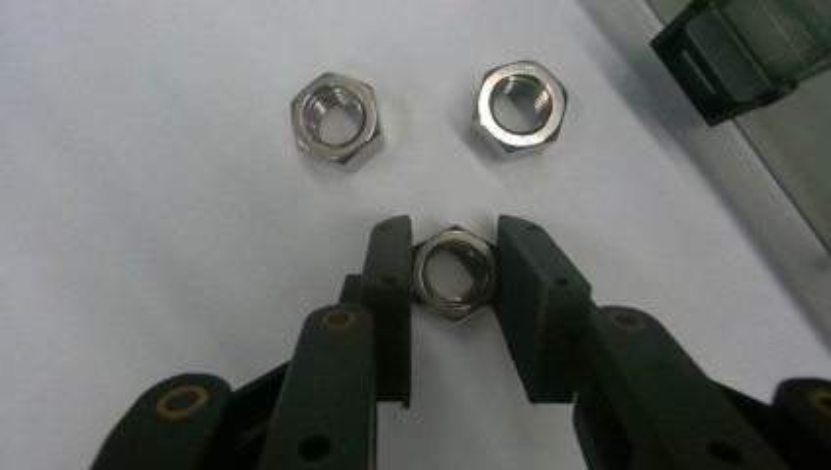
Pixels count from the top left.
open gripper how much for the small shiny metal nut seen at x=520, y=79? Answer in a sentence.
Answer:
Width-wise, the small shiny metal nut seen at x=520, y=79 comes in at 0.021 metres.
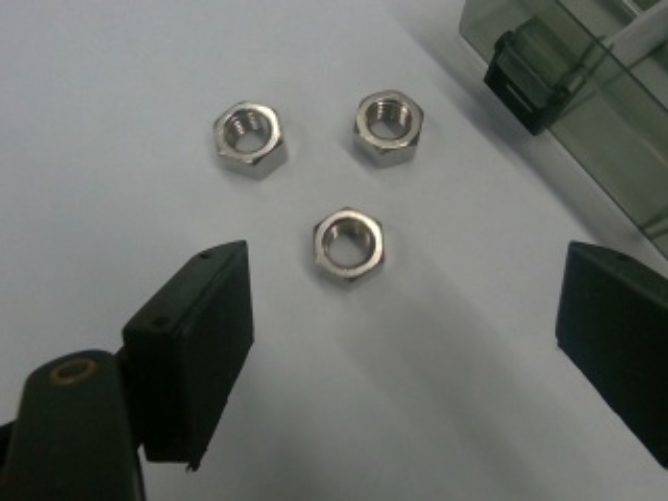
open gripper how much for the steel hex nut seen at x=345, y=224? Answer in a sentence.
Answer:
Width-wise, the steel hex nut seen at x=345, y=224 comes in at 0.020 metres.
